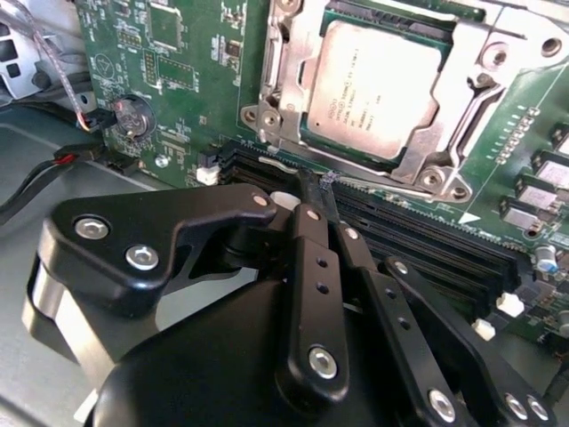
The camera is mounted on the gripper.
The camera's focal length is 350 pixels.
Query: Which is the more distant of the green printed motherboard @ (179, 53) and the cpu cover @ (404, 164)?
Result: green printed motherboard
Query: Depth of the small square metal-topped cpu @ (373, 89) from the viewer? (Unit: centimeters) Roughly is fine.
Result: 12
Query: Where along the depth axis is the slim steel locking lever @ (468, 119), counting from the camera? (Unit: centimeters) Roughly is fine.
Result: 12
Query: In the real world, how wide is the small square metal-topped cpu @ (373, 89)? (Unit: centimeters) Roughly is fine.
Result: 4
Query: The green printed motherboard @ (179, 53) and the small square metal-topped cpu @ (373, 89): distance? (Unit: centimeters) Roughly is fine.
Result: 9
